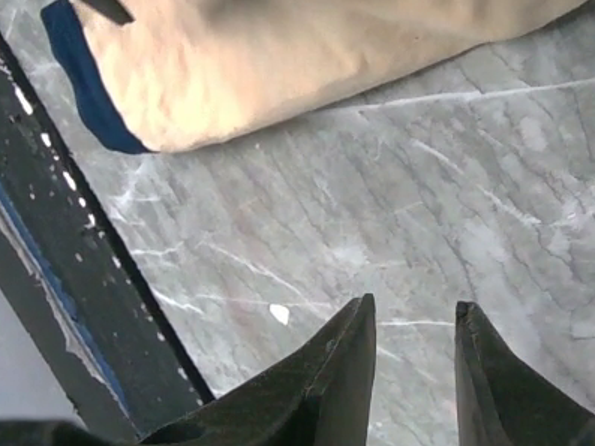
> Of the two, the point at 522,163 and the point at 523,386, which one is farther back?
point at 522,163
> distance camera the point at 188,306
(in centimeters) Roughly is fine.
31
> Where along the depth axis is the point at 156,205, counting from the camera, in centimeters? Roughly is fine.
30
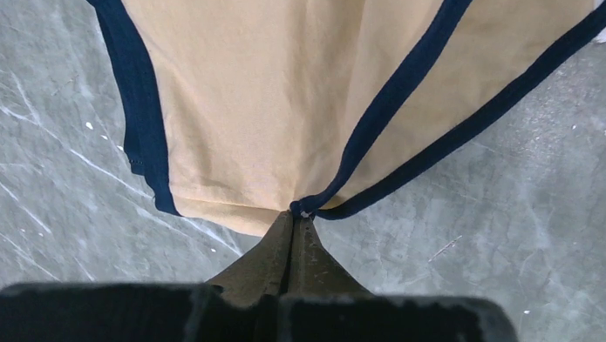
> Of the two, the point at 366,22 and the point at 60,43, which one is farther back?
point at 60,43
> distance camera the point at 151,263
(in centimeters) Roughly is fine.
24
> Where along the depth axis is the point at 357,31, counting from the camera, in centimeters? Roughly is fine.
13
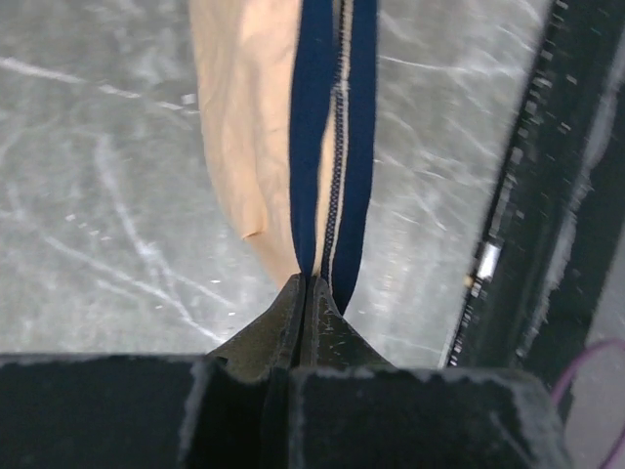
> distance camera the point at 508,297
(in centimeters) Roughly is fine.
36
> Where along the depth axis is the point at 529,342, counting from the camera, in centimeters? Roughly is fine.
37
